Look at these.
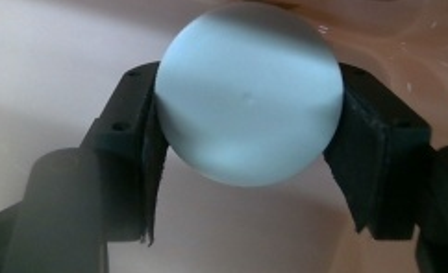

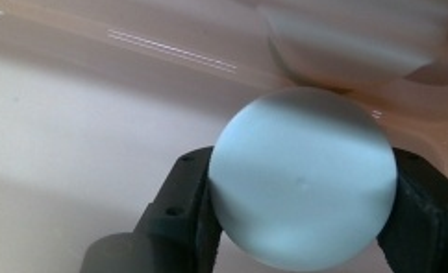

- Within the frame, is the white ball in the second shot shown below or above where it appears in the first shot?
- Below.
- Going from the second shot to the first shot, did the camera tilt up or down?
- Down.
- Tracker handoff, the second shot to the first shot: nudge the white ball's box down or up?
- Up.
